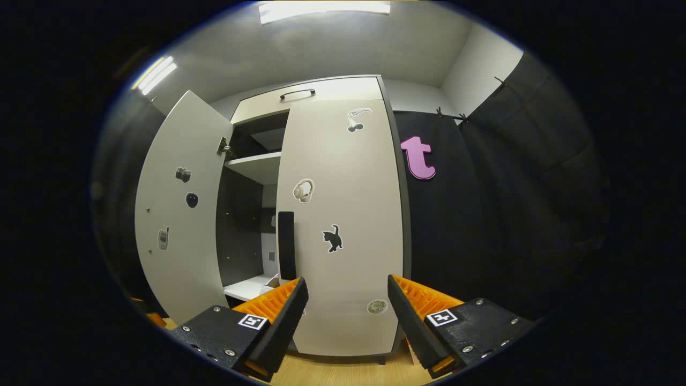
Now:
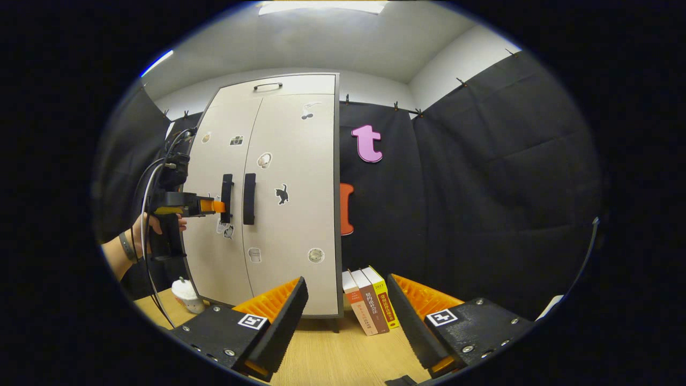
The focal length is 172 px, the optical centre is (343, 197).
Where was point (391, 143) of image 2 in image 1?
[442, 156]
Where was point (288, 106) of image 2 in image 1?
[328, 117]
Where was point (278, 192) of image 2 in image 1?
[327, 236]
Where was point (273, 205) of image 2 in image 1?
[321, 255]
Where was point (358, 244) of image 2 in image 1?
[413, 273]
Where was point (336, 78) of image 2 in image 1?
[378, 80]
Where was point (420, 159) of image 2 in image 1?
[474, 171]
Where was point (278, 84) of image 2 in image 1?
[310, 91]
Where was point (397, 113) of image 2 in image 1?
[443, 120]
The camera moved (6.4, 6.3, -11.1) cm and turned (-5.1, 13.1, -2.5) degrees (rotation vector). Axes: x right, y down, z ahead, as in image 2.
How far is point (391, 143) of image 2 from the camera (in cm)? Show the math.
Match in image 1: (442, 156)
Lens distortion: too large to triangulate
Estimated depth ≈ 99.1 cm
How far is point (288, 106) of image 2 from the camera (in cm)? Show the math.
Match in image 1: (328, 117)
Lens distortion: too large to triangulate
Estimated depth ≈ 45.7 cm
